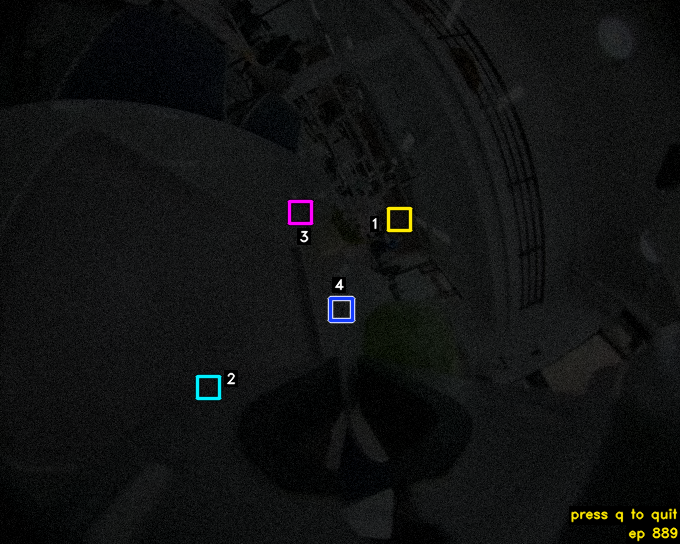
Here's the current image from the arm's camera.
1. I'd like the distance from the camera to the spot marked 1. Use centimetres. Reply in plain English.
Its depth is about 499.8 centimeters.
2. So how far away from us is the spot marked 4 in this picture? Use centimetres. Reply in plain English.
52.3 centimeters.
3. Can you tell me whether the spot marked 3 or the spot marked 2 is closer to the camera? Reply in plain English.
Closer: the spot marked 2
